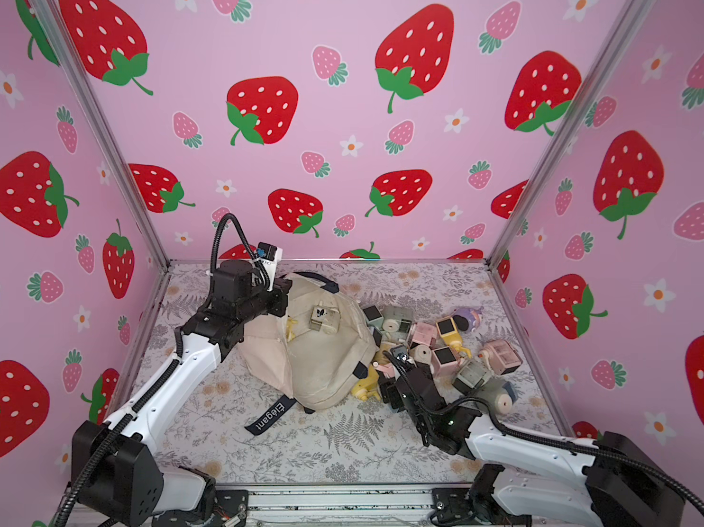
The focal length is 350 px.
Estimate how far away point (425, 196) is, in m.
1.076
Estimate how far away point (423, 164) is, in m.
0.998
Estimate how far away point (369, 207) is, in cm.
110.5
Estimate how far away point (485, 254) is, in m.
1.264
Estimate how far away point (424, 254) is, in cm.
126.1
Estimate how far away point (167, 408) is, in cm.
46.5
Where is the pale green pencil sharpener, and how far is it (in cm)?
(474, 371), 90.7 cm
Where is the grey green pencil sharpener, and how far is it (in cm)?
(397, 321), 100.6 cm
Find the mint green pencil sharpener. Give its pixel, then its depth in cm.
(373, 316), 99.5 cm
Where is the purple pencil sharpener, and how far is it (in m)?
(467, 318), 1.000 m
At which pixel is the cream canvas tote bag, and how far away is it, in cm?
(311, 347), 103.6 cm
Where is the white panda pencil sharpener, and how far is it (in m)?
(324, 319), 1.013 m
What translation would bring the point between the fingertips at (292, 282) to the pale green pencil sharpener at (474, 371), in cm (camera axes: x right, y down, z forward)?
47.2, 22.9, 11.3
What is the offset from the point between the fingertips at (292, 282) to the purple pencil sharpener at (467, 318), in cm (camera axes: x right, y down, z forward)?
49.6, 9.7, 20.6
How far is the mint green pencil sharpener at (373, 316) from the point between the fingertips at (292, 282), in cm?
31.4
